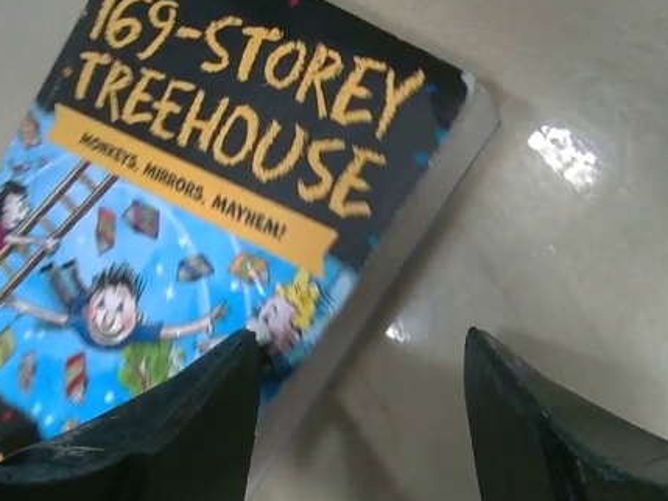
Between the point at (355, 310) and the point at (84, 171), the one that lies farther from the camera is the point at (84, 171).
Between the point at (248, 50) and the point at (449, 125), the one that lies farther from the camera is the point at (248, 50).
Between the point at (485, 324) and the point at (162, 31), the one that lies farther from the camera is the point at (162, 31).
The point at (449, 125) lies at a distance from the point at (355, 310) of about five centimetres.
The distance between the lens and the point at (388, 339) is sixteen centimetres.
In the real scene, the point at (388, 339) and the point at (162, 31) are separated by eleven centimetres, point to point.
